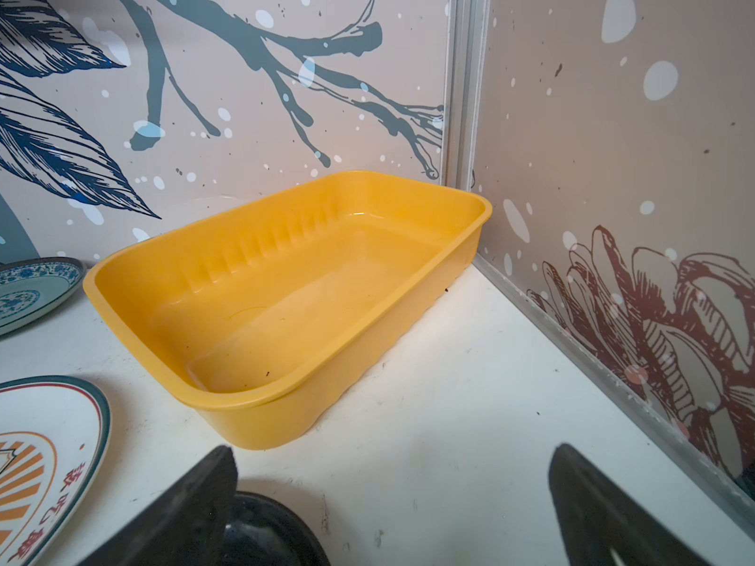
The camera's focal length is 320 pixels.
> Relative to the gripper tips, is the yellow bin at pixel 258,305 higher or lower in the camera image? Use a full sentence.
In the camera image, the yellow bin at pixel 258,305 appears higher than the gripper tips.
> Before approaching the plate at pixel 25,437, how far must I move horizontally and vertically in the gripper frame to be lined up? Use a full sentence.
The alignment correction needed for the plate at pixel 25,437 in gripper coordinates is 258 mm to the left and 107 mm down.
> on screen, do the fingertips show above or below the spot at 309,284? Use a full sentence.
In the picture, the fingertips are below the spot at 309,284.
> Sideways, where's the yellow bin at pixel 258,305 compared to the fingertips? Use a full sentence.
The lateral offset of the yellow bin at pixel 258,305 from the gripper fingertips is 137 mm to the left.
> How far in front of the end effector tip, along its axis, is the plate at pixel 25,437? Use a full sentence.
Along the gripper's pointing direction, the plate at pixel 25,437 lies ahead of the fingertips by 94 mm.
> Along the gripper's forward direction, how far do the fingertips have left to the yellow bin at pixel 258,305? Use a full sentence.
The approach depth from the fingertips to the yellow bin at pixel 258,305 is about 223 mm.
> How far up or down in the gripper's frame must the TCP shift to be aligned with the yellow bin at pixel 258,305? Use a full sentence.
The up/down offset of the yellow bin at pixel 258,305 from the tool axis, in the end effector's frame, is 85 mm down.
